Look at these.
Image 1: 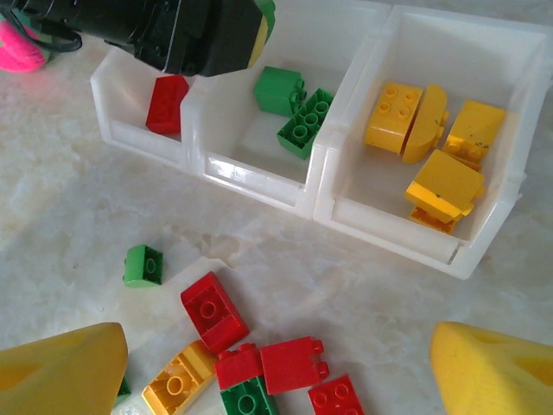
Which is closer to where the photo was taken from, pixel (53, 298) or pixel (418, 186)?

Pixel (418, 186).

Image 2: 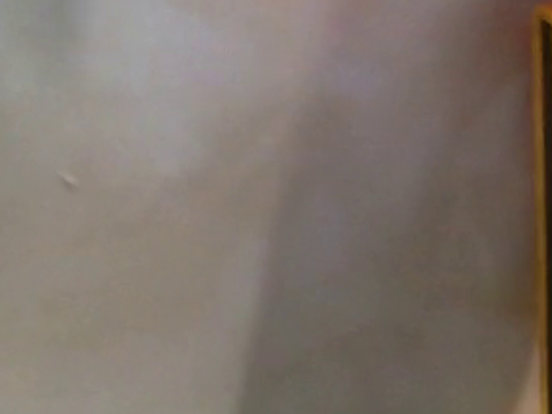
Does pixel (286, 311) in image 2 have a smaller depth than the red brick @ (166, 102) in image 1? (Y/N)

Y.

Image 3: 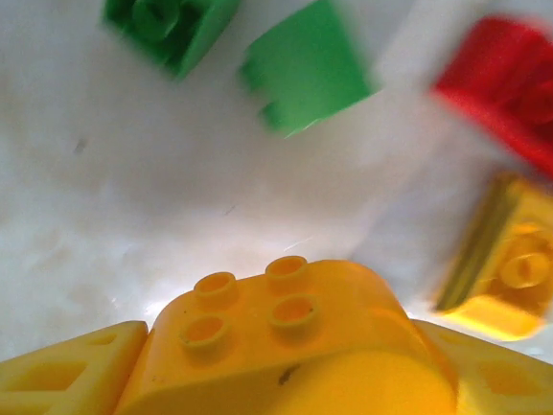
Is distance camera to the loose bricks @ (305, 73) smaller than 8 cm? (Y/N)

N.

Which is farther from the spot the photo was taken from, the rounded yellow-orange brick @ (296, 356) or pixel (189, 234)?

Pixel (189, 234).

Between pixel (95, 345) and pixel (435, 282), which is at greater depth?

Pixel (435, 282).

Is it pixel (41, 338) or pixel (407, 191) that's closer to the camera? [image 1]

Pixel (407, 191).

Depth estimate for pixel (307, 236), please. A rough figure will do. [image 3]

15 cm.

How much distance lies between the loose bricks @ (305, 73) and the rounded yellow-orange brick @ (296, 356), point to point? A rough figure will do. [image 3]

8 cm.

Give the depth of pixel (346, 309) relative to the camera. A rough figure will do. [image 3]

7 cm.

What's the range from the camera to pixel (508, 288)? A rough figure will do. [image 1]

25 cm.

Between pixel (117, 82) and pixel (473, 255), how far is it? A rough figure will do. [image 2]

6 cm.

